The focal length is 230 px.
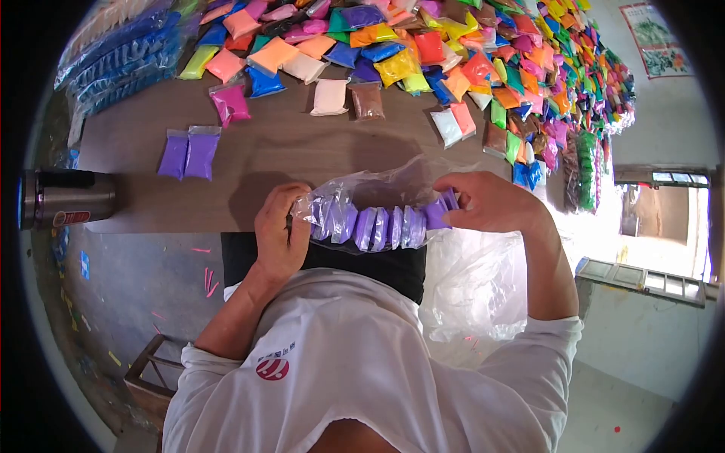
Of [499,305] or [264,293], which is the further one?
[499,305]

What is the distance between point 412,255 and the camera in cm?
46.3

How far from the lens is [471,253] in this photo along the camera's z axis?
0.471 metres

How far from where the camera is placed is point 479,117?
40.5 cm

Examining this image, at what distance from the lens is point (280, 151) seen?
0.972 ft

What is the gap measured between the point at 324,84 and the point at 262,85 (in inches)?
3.62

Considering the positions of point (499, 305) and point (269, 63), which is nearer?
point (269, 63)

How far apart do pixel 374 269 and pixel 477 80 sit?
0.401m

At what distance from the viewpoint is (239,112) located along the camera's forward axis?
0.250 metres

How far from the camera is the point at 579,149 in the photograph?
1.661ft

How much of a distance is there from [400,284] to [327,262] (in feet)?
0.483

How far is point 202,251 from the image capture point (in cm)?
78.7

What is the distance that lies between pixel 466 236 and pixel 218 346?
512 mm

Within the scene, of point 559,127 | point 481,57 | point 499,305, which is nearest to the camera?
point 481,57

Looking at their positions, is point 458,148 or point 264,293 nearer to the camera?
point 264,293

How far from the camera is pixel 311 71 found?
0.281 m

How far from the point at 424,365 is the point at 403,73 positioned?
413 mm

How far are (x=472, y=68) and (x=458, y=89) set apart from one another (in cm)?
5.2

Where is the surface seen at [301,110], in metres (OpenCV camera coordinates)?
(-0.106, -0.164, 0.299)

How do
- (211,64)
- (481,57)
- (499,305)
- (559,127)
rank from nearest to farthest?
1. (211,64)
2. (481,57)
3. (559,127)
4. (499,305)

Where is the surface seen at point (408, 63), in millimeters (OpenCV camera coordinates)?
(54, -254, 303)

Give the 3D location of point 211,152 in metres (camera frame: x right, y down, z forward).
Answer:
(-0.219, -0.094, 0.245)

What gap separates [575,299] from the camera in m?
0.217
